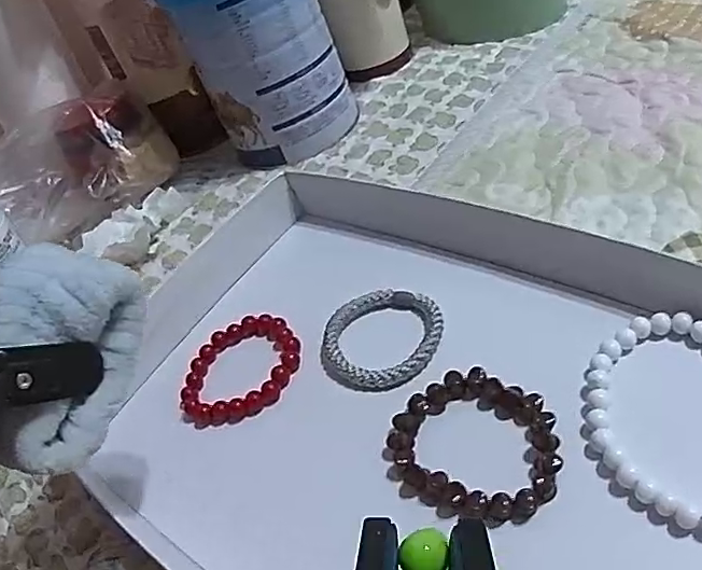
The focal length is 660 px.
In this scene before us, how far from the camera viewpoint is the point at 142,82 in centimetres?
50.7

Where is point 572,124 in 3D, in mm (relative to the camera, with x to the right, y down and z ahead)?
(140, -107, 405)

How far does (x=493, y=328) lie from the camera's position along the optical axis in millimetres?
303

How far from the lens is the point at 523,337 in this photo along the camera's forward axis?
29.2cm

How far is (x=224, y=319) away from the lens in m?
0.373

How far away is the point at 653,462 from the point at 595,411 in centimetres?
3.1

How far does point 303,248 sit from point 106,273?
17.8cm

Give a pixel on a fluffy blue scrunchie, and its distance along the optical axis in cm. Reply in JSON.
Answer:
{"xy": [57, 309], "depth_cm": 21.6}

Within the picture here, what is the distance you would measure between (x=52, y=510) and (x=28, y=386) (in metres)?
0.163

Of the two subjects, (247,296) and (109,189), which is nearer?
(247,296)

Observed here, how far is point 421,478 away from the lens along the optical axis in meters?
0.250

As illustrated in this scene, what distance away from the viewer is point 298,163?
0.476 metres

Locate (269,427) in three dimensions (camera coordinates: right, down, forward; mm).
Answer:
(-39, 66, 304)

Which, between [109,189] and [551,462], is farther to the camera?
[109,189]

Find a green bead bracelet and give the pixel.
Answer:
(424, 564)

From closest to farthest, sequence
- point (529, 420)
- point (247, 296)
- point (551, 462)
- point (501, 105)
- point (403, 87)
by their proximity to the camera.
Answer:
point (551, 462), point (529, 420), point (247, 296), point (501, 105), point (403, 87)

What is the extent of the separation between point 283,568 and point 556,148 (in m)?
0.289

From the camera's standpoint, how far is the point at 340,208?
0.391 metres

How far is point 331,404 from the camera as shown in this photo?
0.301 metres
